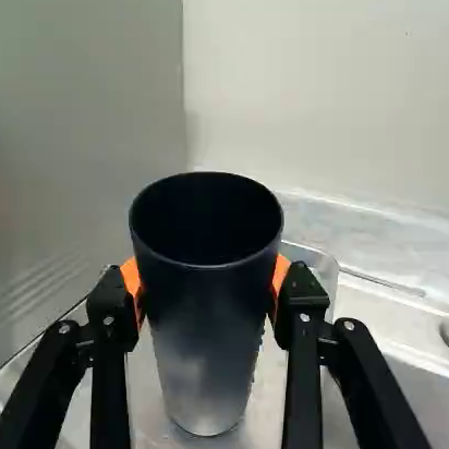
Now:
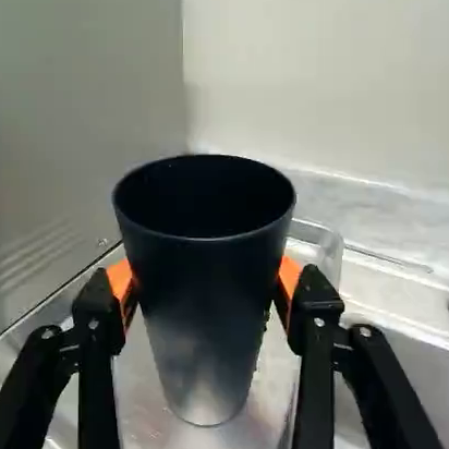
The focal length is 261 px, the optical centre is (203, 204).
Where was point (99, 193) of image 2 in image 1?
[104, 221]
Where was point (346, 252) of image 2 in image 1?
[340, 275]
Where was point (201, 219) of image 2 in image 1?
[200, 253]
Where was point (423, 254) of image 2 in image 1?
[415, 278]
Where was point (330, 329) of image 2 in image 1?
on the gripper
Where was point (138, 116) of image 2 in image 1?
[142, 147]
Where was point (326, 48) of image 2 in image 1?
[318, 83]
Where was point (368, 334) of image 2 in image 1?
on the gripper
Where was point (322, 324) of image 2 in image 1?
on the gripper
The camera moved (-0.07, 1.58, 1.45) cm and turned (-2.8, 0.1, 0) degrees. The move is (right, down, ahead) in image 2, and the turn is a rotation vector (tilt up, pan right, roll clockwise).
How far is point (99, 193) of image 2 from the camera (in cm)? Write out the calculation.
Match in image 1: (104, 221)
Lens distortion: small
With the camera's turn undone = (104, 221) rotated by (2.8, -0.1, 0) degrees = (104, 208)
Parallax in y = 208 - 193 = 15 px
Pixels from centre = 208 - 204 = 4 px
Depth = (focal length * move down - pixels from centre * move ahead) / parallax = (261 * 1.58 - 4 * 1.45) / 15 = (412.38 - 5.8) / 15 = 406.58 / 15 = 27.1 cm
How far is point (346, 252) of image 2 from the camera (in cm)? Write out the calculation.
Match in image 1: (340, 275)
Lens distortion: small
With the camera's turn undone = (340, 275) rotated by (2.8, -0.1, 0) degrees = (338, 261)
Parallax in y = 261 - 252 = 9 px, too small to triangulate
Depth ~ 34.8 cm
